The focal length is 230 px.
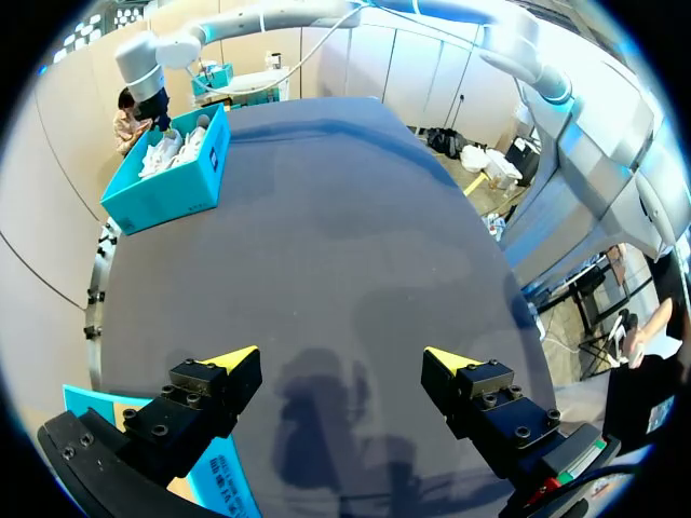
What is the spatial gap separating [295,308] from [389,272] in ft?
0.587

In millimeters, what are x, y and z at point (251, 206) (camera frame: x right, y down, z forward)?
(-205, -129, 468)

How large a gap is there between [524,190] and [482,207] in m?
1.062

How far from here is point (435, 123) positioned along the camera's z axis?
202.9 centimetres

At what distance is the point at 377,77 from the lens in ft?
5.263

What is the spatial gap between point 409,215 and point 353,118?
1.697 feet

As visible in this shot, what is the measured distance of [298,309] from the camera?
36.4cm

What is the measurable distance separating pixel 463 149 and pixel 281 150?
7.133 feet

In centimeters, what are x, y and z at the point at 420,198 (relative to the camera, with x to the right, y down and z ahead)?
(19.2, -16.5, 52.7)

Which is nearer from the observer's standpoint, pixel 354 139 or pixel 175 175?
pixel 175 175

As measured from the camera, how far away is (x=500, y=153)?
188.7 cm

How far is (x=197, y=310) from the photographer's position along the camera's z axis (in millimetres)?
341

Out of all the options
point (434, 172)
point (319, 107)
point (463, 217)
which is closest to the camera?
point (463, 217)

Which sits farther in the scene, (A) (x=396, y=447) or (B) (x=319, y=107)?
(B) (x=319, y=107)

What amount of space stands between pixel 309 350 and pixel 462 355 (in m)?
0.265

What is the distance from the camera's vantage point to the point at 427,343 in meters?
0.350

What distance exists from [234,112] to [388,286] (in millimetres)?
955

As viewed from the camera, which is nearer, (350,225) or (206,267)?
(206,267)

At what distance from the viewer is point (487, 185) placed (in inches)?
76.59

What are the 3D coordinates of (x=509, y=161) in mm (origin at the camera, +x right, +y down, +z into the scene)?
(1872, -1165, 1875)

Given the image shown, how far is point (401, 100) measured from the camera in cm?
182.8

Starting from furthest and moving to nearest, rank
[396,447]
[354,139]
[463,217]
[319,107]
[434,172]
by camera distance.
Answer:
1. [319,107]
2. [354,139]
3. [434,172]
4. [463,217]
5. [396,447]

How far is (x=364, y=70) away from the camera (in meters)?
1.542
